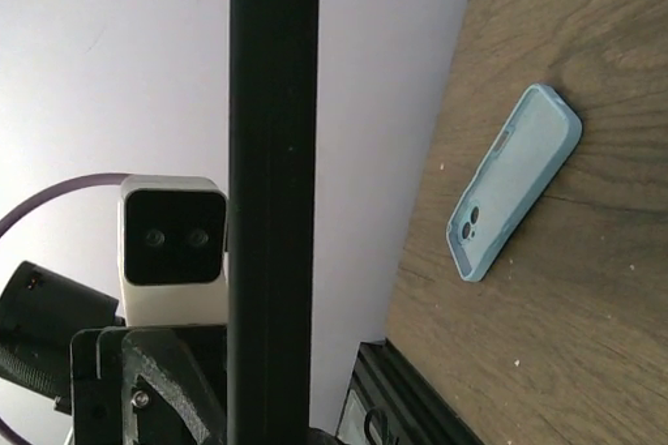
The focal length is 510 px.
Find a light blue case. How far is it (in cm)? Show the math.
Location: (539, 136)
Edges: (458, 269), (561, 99)
Span in the image = sqrt((561 - 458)**2 + (269 - 99)**2) = 199 px
Physical span ~ 15.3 cm
Depth = focal length * physical span / span in the image = 510 * 15.3 / 199 = 39.2 cm
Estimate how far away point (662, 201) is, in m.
0.26
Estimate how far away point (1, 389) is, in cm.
69.8
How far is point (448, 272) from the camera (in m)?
0.49
